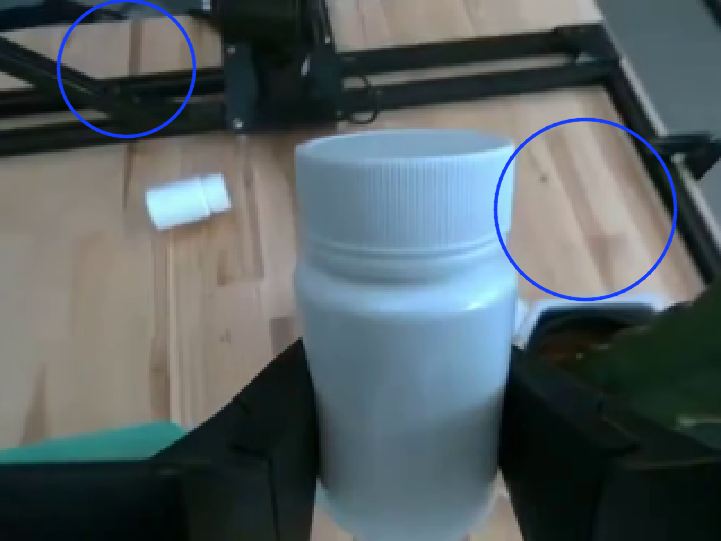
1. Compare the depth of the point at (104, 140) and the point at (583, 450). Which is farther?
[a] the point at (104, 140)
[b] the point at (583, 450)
[a]
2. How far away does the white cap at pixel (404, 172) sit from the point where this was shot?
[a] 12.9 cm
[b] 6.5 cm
[b]
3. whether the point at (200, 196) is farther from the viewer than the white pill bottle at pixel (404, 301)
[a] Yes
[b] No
[a]
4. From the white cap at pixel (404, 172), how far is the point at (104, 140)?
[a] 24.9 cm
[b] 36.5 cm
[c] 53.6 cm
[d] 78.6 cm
[c]
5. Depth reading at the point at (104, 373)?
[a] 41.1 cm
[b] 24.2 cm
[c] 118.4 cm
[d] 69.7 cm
[a]
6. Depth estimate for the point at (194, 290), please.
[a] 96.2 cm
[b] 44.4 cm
[b]
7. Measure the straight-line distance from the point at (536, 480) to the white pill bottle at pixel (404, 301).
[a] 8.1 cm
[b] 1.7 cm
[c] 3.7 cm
[c]
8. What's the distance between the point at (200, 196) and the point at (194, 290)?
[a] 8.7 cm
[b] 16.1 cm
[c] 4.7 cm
[a]
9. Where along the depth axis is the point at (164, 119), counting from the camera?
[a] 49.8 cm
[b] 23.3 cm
[a]
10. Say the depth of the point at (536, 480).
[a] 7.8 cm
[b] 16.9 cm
[a]
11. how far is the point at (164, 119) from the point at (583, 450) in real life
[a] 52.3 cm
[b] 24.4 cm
[a]
